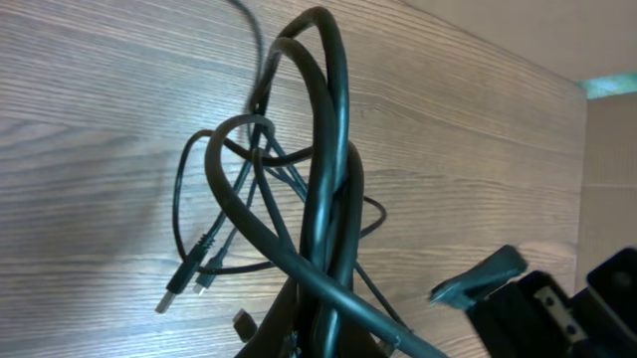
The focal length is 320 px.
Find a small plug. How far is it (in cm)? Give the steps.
Position in the image: (186, 269)
Opposite edges: (157, 312), (203, 247)
Apparent span = sqrt((203 - 157)^2 + (312 - 247)^2) = 80 px
Actual span ≈ 8.5 cm
Distance = focal length * actual span / apparent span = 320 * 8.5 / 80 = 34.0 cm
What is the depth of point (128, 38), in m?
0.317
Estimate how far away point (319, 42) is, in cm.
42.1
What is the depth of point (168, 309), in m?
0.341
